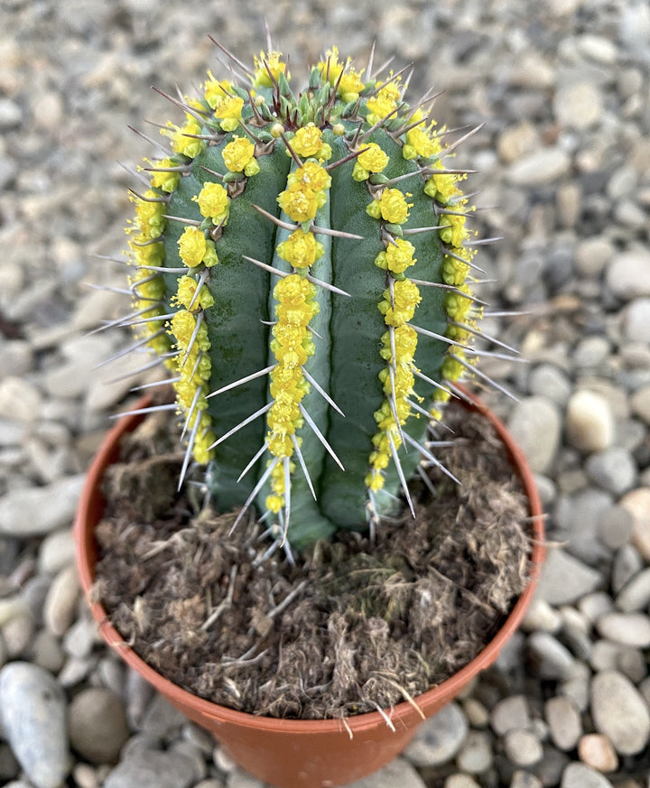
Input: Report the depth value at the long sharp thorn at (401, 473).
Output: about 0.233 m
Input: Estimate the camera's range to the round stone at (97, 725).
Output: about 0.281 m
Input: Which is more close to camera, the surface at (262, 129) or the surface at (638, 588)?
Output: the surface at (262, 129)
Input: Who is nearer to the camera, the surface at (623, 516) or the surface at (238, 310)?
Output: the surface at (238, 310)
